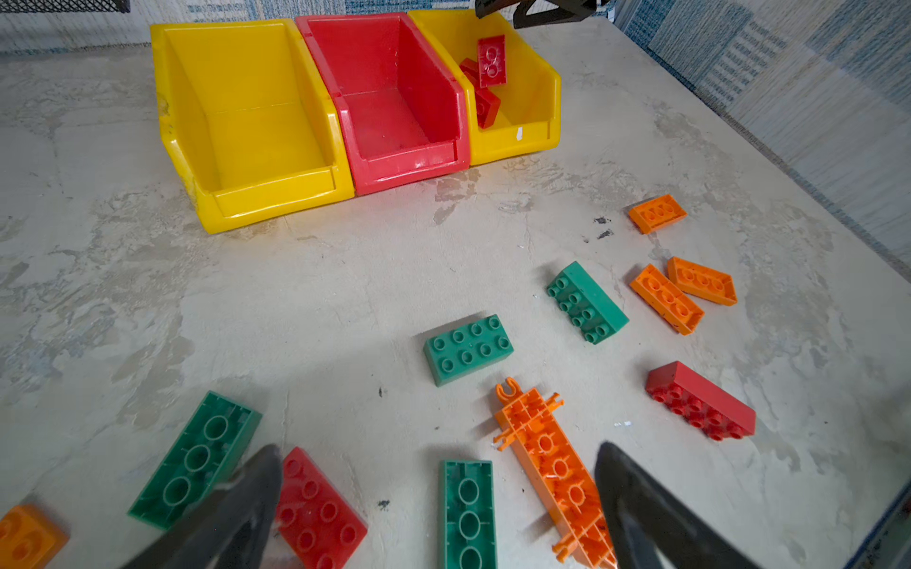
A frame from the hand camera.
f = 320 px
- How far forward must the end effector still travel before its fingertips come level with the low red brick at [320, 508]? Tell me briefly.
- Approximately 48 millimeters.
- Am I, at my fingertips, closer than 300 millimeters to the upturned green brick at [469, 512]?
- yes
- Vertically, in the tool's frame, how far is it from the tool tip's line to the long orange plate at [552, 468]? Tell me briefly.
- About 115 millimeters down.
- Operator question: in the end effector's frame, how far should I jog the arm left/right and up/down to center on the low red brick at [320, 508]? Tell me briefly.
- Shift 66 millimeters left and 108 millimeters down.
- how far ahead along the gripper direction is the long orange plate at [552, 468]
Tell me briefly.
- Around 72 millimeters to go.
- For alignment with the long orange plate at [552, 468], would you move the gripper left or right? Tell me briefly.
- Right, judging by the image.
